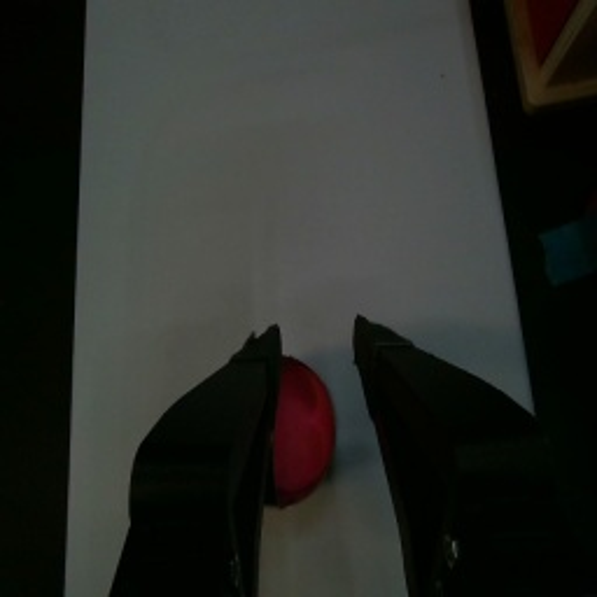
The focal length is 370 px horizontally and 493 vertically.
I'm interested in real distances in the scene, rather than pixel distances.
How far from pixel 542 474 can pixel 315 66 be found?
0.748 ft

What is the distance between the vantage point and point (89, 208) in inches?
9.87

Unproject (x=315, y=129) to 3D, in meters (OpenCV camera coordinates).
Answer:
(0.012, -0.083, 0.238)

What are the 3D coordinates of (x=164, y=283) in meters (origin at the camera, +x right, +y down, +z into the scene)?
(-0.087, -0.007, 0.236)

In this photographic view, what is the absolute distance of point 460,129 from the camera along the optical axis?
0.741 ft

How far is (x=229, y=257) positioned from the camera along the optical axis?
23.3 centimetres

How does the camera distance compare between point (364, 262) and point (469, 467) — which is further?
point (364, 262)

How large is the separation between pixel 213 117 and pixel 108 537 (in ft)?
0.69

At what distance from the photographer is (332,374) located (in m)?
0.21

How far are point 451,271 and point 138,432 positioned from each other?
203 mm

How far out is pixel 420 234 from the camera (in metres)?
0.22

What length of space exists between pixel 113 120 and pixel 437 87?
0.22 meters

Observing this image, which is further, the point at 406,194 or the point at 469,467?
the point at 406,194

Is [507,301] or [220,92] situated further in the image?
[220,92]

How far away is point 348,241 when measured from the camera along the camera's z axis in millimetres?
225

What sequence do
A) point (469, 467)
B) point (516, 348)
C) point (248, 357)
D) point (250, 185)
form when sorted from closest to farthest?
point (469, 467)
point (248, 357)
point (516, 348)
point (250, 185)

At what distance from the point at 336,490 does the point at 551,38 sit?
0.23 m

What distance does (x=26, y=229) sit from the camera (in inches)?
10.04

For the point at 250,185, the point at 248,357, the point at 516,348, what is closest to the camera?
the point at 248,357

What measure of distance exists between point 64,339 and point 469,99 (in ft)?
0.94

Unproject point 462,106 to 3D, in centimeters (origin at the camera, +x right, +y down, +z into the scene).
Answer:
(10.4, -9.1, 22.8)

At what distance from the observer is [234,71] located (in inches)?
9.91

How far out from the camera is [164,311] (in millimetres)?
233
